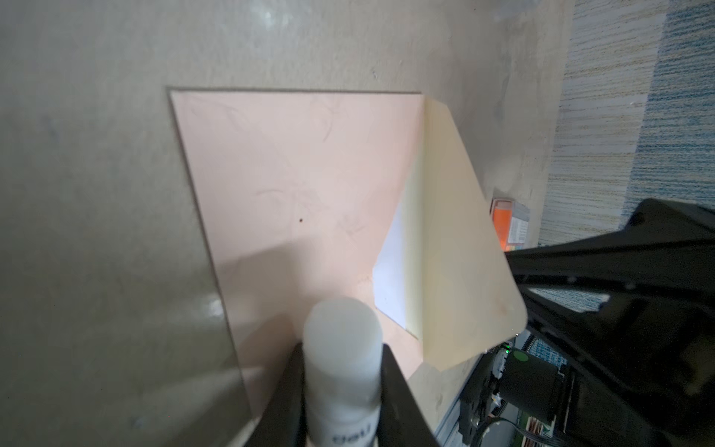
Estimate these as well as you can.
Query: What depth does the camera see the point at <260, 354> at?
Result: 8.4 centimeters
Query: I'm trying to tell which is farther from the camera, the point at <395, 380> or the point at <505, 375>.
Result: the point at <505, 375>
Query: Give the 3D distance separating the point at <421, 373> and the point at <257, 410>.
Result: 13.7 centimeters
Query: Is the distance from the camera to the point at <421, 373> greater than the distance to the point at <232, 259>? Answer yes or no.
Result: yes
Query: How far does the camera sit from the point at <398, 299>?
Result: 13.8 centimeters
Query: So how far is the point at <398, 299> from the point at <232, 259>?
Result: 9.5 centimeters
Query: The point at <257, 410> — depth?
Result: 8.8 centimeters
